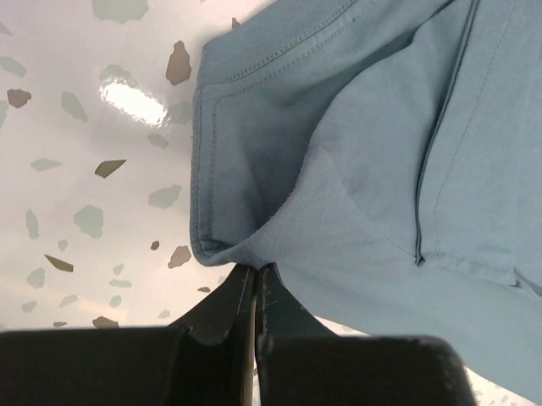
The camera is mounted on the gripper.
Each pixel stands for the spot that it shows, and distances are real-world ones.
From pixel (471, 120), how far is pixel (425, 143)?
0.029 m.
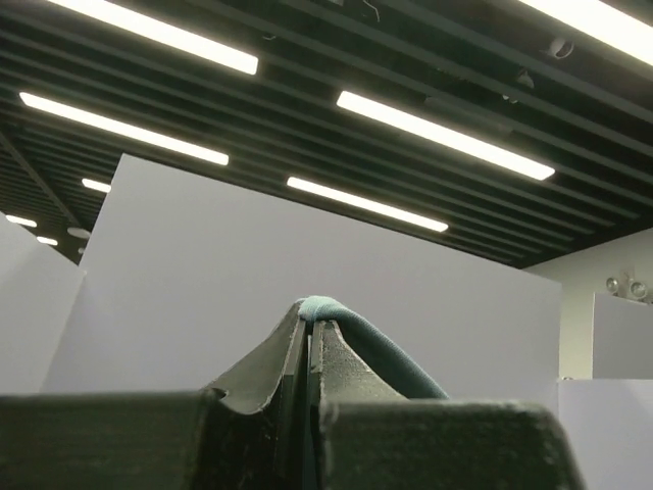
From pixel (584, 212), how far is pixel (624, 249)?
0.436 m.
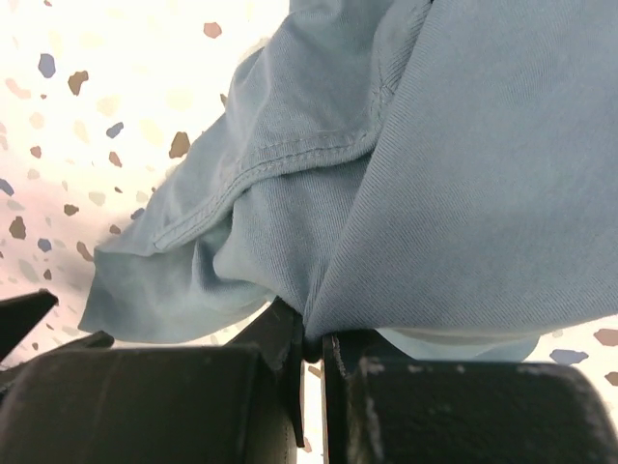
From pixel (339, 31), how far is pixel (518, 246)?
0.110 m.
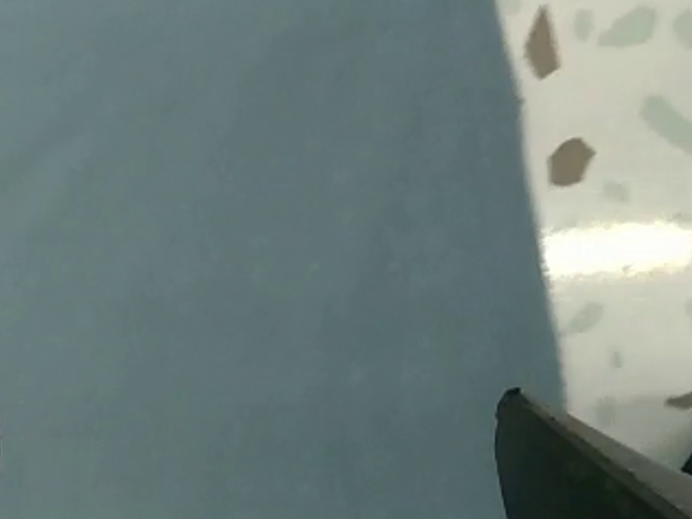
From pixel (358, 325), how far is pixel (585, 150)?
0.106 m.
